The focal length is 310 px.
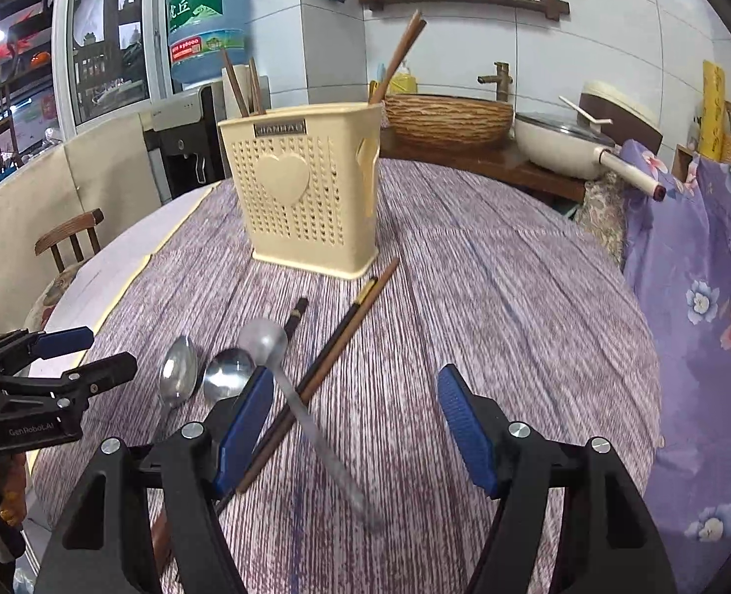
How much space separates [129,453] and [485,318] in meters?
0.248

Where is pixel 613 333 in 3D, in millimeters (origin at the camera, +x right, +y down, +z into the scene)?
(231, 35, 212)

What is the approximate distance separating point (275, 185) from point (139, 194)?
3.065 feet

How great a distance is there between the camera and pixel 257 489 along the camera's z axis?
139 millimetres

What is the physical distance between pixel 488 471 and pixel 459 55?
3.979ft

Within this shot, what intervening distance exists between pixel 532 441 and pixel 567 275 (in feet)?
0.934

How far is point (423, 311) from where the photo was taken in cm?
25.0

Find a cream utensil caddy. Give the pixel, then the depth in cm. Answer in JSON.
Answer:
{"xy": [305, 190], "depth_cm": 24.1}

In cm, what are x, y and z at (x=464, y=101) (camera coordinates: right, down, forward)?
(24.5, -47.0, 59.9)

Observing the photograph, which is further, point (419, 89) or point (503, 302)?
point (419, 89)

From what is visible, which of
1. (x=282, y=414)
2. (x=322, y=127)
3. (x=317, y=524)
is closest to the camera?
(x=317, y=524)

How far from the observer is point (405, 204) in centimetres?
42.2

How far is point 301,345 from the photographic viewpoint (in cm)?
22.4

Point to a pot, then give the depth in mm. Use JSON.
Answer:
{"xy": [563, 145], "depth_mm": 504}

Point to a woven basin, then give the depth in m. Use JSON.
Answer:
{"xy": [446, 120], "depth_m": 0.638}

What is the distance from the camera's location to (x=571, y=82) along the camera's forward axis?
2.196ft

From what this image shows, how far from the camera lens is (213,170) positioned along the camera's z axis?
0.758 metres

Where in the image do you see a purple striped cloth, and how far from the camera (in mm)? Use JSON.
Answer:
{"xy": [503, 318], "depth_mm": 238}

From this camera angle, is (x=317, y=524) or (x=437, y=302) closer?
(x=317, y=524)

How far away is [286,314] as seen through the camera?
0.251 meters

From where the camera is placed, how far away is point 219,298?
0.269m
